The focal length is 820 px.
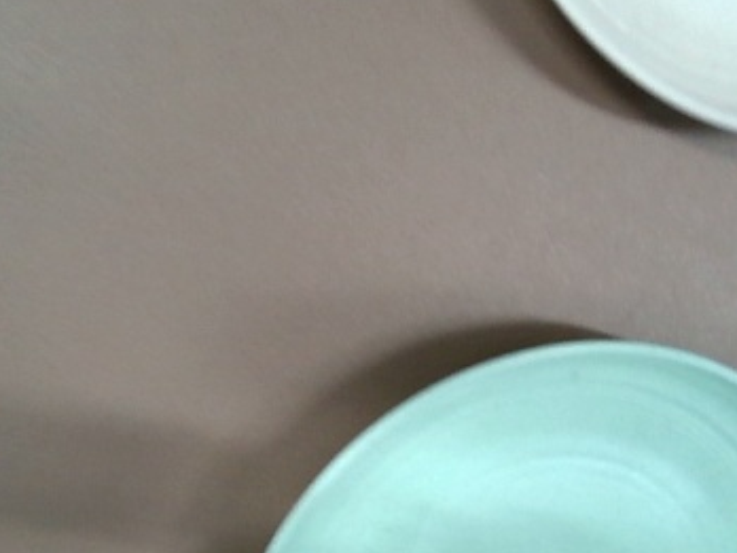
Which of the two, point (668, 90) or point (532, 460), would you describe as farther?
point (532, 460)

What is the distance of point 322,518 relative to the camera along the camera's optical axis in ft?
0.713

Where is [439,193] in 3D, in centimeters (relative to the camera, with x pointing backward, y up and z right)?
(-23.2, 2.3, 2.0)

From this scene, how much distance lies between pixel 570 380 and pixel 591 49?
0.094 meters

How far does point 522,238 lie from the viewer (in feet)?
0.776

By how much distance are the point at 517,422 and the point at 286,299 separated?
74 mm

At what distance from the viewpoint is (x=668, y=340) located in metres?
0.247

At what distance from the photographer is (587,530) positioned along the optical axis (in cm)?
24.2

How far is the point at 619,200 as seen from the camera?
0.240 m

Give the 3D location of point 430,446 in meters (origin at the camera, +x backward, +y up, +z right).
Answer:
(-0.225, -0.047, 0.018)

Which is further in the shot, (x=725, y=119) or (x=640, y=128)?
(x=640, y=128)

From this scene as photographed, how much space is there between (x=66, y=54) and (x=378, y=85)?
0.078 m

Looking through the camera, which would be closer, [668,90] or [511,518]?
[668,90]

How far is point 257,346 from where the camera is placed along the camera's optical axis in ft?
0.747

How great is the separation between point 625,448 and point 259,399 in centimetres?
11.0

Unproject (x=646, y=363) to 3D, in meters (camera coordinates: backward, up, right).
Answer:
(-0.221, -0.024, 0.077)

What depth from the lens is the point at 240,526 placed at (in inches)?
9.11

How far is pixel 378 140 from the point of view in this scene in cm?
22.8

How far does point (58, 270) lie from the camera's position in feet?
0.715

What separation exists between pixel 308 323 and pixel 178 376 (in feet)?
0.124

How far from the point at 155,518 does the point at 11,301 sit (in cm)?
6.9
